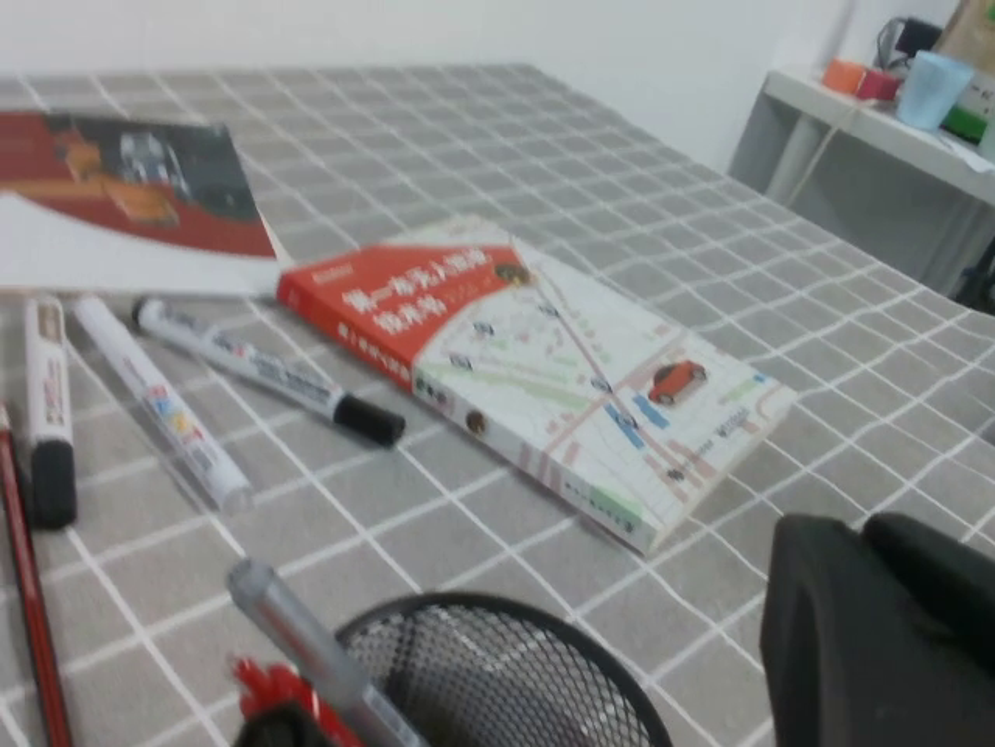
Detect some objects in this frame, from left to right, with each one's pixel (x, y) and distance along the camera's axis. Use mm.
dark red pencil: [52, 701], 295 mm
whiteboard marker: [53, 503], 351 mm
printed paper booklet: [109, 204], 558 mm
white marker: [178, 329], 458 mm
white marker: [223, 480], 377 mm
black mesh pen holder: [465, 669], 327 mm
printed paper booklet: [624, 413], 489 mm
red plastic object: [669, 382], 525 mm
red plastic object: [876, 84], 1360 mm
light blue cup: [935, 83], 1202 mm

